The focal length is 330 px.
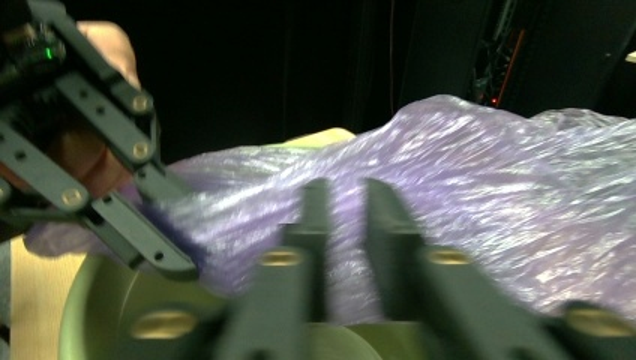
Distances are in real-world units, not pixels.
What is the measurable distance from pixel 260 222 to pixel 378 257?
0.116 ft

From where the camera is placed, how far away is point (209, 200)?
9.6cm

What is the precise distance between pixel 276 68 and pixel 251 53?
138mm

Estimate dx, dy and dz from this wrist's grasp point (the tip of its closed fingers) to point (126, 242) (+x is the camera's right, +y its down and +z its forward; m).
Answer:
(-0.077, 0.016, 0.003)

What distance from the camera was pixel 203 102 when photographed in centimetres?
134.8

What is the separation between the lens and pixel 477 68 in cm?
175.0

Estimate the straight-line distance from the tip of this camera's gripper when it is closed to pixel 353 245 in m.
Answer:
0.019

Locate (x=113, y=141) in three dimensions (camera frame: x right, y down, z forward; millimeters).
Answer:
(-80, -15, 127)

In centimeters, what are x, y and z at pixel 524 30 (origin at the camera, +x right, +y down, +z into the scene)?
(108.5, -78.3, 169.7)

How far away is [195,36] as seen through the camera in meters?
1.208

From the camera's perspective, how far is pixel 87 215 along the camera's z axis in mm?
114

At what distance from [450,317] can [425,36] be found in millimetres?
1603

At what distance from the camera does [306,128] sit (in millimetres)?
1690

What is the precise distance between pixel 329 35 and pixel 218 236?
1.547m

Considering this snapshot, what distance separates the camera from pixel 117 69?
0.135 meters

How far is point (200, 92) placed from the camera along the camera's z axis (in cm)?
132.2

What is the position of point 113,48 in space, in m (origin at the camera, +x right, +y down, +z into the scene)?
(-0.090, -0.058, 0.143)

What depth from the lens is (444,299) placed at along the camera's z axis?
2.36 inches

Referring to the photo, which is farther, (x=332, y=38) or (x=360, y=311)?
(x=332, y=38)

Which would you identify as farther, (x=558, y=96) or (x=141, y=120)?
(x=558, y=96)

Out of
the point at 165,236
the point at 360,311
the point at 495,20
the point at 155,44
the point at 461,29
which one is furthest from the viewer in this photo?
the point at 495,20

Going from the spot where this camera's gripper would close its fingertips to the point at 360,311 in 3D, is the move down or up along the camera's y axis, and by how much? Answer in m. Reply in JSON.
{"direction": "down", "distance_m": 0.030}

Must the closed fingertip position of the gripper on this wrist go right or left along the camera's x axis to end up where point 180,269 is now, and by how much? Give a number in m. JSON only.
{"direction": "left", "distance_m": 0.052}

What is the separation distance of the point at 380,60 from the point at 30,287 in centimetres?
150.7

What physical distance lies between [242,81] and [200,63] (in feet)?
0.622

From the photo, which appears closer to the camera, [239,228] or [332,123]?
[239,228]

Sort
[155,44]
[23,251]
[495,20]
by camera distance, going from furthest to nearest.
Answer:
[495,20] > [155,44] > [23,251]
